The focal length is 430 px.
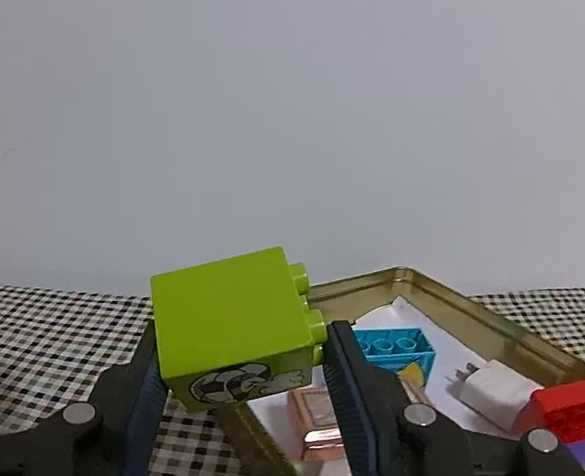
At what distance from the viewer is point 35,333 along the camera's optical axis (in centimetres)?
31.8

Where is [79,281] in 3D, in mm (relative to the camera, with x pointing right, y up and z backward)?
(-220, -47, -406)

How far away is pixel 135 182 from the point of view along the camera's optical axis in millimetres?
376

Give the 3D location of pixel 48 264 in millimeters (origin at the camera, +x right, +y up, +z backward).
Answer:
(-255, -31, -399)

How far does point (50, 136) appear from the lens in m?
0.359

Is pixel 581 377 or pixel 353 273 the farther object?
pixel 353 273

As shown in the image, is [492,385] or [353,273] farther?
[353,273]

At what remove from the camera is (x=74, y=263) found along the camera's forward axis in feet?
1.311

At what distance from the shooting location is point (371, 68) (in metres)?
0.348

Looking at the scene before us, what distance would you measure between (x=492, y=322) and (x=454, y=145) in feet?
0.553

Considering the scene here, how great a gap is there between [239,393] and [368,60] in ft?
1.035

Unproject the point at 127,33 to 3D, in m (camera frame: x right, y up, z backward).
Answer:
(-0.144, 0.182, -0.330)

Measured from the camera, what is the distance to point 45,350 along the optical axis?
29.7 cm

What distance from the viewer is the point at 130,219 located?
1.271 ft

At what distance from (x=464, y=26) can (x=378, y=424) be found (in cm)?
36.9

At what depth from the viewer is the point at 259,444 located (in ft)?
0.612

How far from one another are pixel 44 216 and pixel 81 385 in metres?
0.203

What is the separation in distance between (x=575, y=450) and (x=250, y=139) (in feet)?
1.119

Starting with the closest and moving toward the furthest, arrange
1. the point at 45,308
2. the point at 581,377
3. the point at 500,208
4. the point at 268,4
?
the point at 581,377, the point at 268,4, the point at 45,308, the point at 500,208

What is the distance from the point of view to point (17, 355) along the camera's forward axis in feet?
0.928

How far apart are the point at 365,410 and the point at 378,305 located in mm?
286

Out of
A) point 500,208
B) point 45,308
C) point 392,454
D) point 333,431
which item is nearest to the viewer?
point 392,454

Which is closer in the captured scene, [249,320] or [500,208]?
[249,320]
